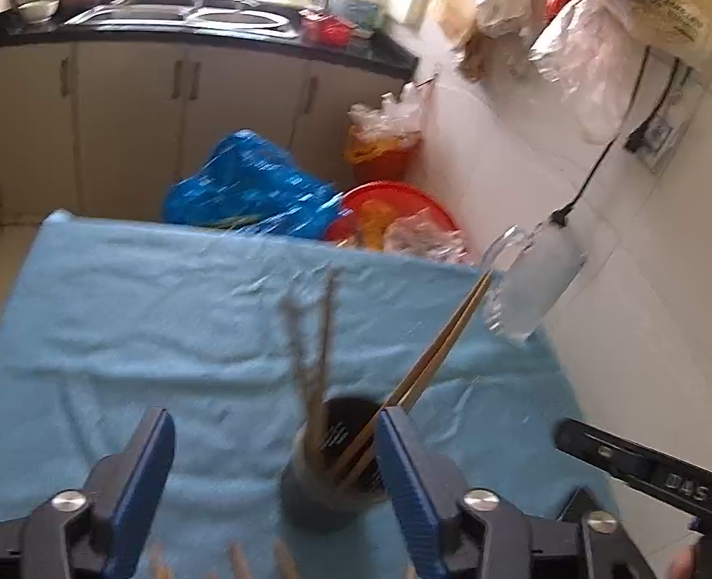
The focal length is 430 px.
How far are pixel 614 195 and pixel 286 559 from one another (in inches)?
27.67

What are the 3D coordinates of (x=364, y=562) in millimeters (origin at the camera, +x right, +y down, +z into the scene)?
(16, 222, 304)

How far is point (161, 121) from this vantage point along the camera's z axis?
1212 millimetres

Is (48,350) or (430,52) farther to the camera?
(430,52)

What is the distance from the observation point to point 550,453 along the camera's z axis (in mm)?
455

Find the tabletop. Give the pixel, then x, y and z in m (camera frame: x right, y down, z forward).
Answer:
[138, 329], at (-0.213, 0.039, 0.386)

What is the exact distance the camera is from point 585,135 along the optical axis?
2.002 feet

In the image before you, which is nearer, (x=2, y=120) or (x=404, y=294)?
(x=404, y=294)

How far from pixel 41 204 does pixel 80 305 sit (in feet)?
4.30

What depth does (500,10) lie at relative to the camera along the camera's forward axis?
736 millimetres

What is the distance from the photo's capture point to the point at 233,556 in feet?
0.89

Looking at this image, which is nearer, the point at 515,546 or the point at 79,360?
the point at 515,546

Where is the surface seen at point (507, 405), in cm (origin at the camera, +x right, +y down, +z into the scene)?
(18.6, 13.4, 48.5)

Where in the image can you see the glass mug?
(531, 286)

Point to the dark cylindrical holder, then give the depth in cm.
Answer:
(328, 482), 25.2 cm

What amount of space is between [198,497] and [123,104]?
127.4 cm

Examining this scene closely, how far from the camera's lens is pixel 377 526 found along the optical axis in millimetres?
331

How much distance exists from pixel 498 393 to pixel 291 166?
1.985ft

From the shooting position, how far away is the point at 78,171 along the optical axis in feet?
4.06

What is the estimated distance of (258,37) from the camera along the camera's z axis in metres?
1.12
